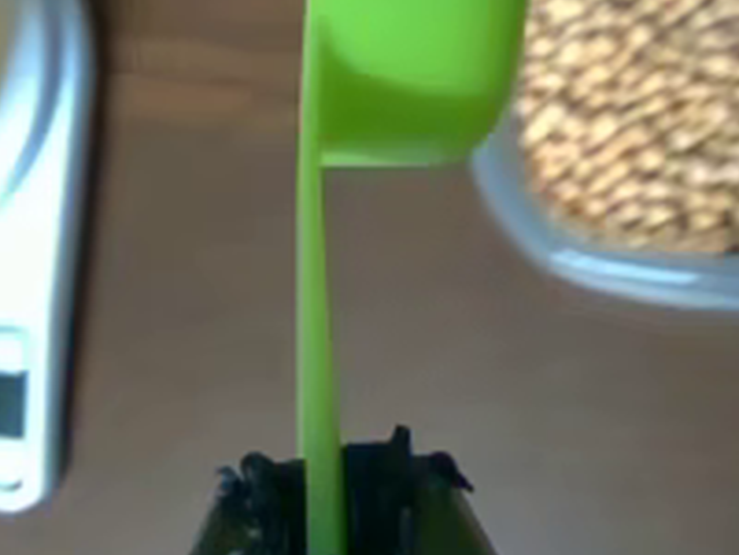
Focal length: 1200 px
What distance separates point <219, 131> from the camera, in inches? 16.5
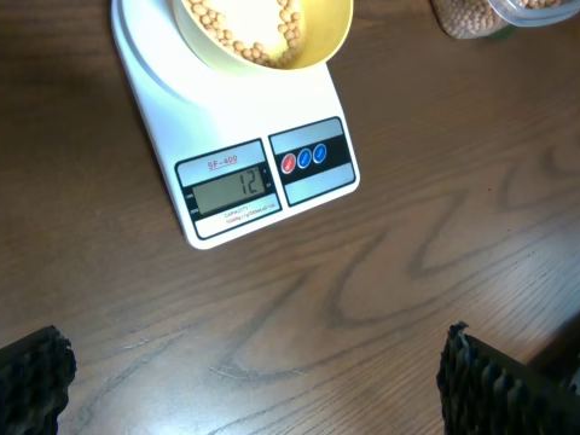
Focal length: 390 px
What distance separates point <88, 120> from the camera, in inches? 10.0
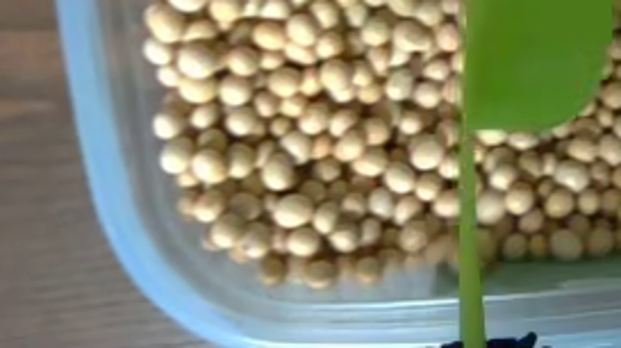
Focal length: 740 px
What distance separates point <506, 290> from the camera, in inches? 5.7
